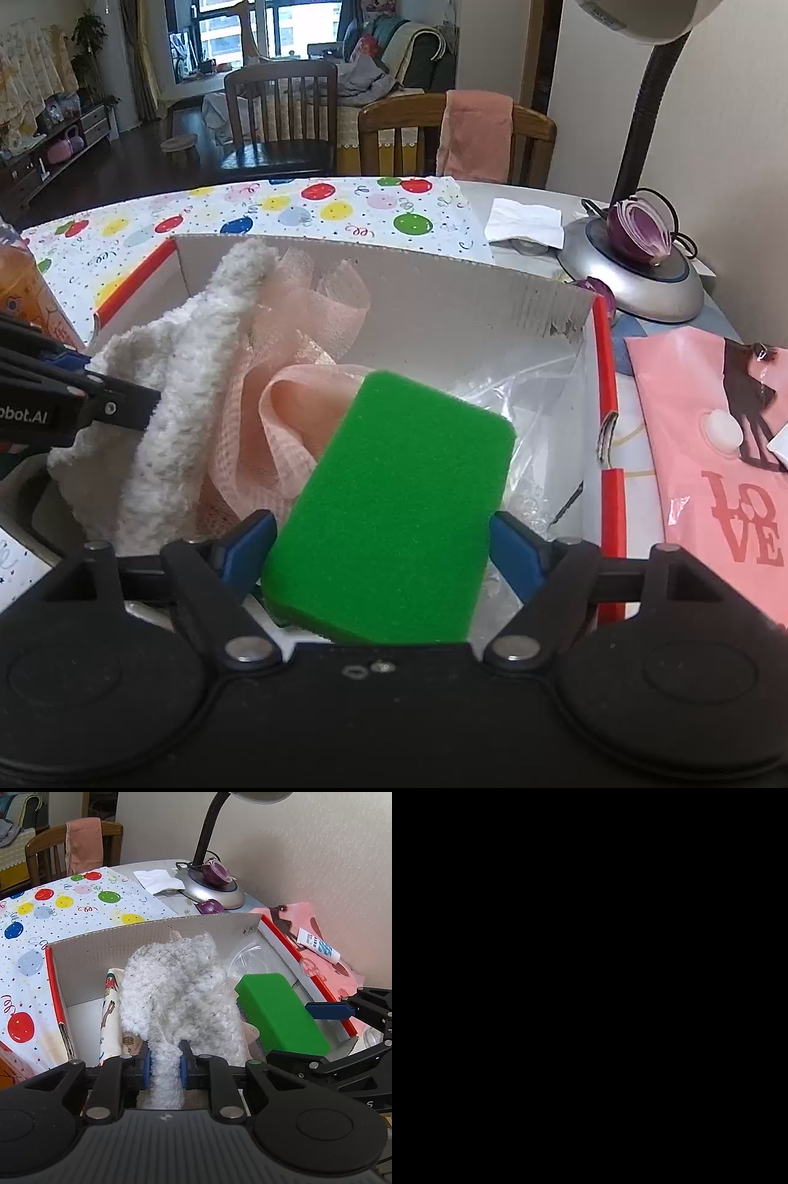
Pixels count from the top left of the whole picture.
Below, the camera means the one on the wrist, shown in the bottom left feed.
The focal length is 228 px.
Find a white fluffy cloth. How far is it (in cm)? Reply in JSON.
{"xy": [176, 995], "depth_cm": 14.4}
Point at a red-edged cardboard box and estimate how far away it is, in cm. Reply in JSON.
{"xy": [119, 940], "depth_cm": 22.9}
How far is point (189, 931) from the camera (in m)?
0.26
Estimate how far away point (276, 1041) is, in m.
0.18
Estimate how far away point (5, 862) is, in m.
1.16
